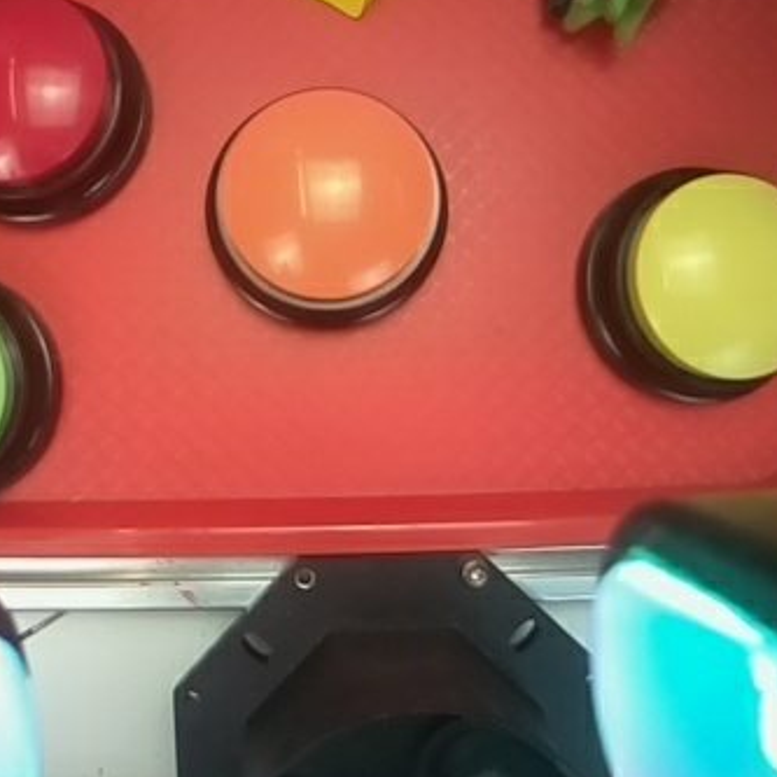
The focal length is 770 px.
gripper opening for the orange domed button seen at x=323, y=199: 0.080 m.
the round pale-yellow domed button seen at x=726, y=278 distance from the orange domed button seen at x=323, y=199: 0.140 m.
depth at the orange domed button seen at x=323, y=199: 0.256 m.
